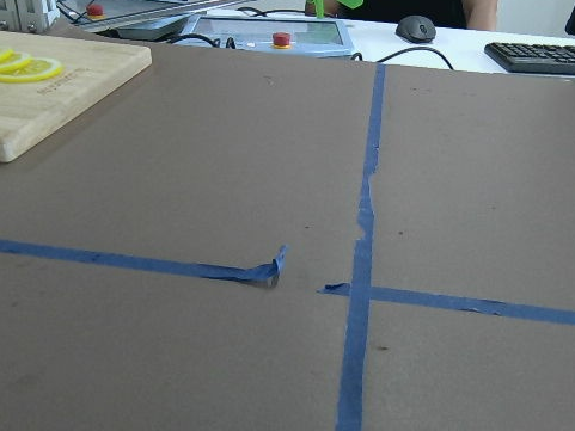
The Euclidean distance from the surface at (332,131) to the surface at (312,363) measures 0.250 metres.
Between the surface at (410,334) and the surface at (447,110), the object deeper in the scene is the surface at (447,110).
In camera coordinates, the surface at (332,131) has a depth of 0.446 metres.
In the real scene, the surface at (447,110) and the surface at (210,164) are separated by 0.236 metres, point to point.
